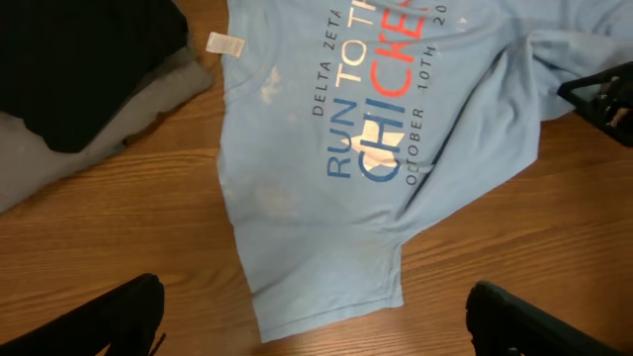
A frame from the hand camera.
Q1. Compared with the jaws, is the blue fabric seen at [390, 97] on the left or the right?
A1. right

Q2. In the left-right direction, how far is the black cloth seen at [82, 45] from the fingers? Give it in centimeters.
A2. 22.4 cm left

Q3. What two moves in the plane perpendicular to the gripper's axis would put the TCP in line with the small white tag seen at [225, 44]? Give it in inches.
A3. 4.8 in left and 1.8 in up

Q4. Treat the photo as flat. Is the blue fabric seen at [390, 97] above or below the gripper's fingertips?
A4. above

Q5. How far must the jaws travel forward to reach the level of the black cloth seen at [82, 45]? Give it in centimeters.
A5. 25.7 cm

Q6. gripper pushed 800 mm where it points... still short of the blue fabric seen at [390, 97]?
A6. no

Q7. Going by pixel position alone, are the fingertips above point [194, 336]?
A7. yes

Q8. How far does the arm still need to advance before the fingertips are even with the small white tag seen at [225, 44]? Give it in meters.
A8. 0.382 m

